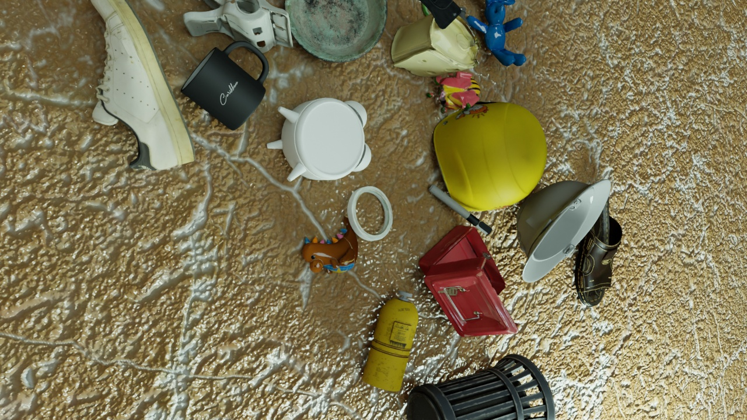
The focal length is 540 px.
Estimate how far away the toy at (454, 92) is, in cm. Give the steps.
Edges: (436, 96), (479, 86)
True size across the view ≈ 8.0 cm
Size in pixels = √((479 - 436)² + (96 - 86)²) = 44 px
Depth = focal length × true size / size in pixels = 540 × 8.0 / 44 = 98.2 cm
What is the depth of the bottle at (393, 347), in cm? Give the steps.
Edges: (405, 292), (380, 388)
True size across the view ≈ 17.4 cm
Size in pixels = √((405 - 380)² + (388 - 292)²) = 99 px
Depth = focal length × true size / size in pixels = 540 × 17.4 / 99 = 94.9 cm
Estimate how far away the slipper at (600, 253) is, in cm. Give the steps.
Edges: (608, 200), (584, 303)
True size across the view ≈ 23.5 cm
Size in pixels = √((608 - 584)² + (303 - 200)²) = 106 px
Depth = focal length × true size / size in pixels = 540 × 23.5 / 106 = 119.7 cm
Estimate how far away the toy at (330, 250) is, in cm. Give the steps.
Edges: (304, 259), (355, 233)
True size across the view ≈ 9.4 cm
Size in pixels = √((355 - 304)² + (259 - 233)²) = 57 px
Depth = focal length × true size / size in pixels = 540 × 9.4 / 57 = 89.1 cm
